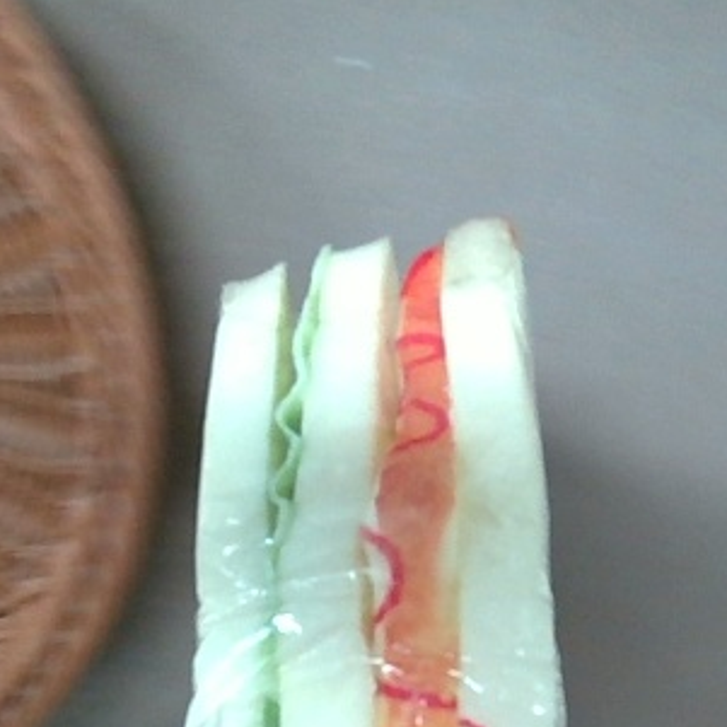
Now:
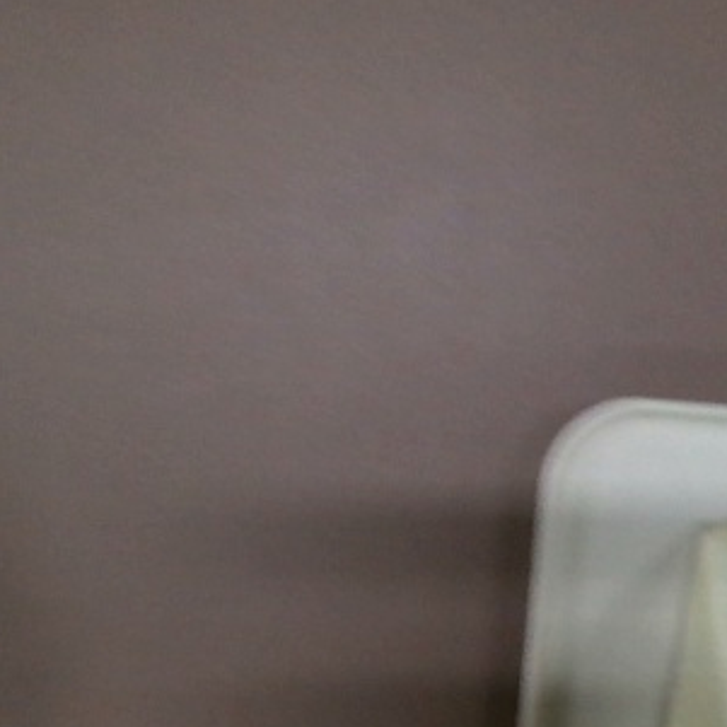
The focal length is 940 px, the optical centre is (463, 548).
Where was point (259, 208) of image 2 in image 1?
out of view
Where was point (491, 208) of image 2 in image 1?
out of view
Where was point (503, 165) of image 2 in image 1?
out of view
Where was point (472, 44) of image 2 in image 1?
out of view
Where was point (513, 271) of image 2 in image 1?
out of view
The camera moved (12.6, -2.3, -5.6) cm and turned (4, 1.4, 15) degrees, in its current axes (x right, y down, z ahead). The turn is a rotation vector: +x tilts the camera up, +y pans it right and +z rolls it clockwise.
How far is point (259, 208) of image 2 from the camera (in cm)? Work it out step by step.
In image 1: out of view, so can't triangulate
Depth by eye ≈ 33.4 cm
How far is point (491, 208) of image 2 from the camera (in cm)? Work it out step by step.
In image 1: out of view, so can't triangulate
Depth by eye ≈ 33.3 cm
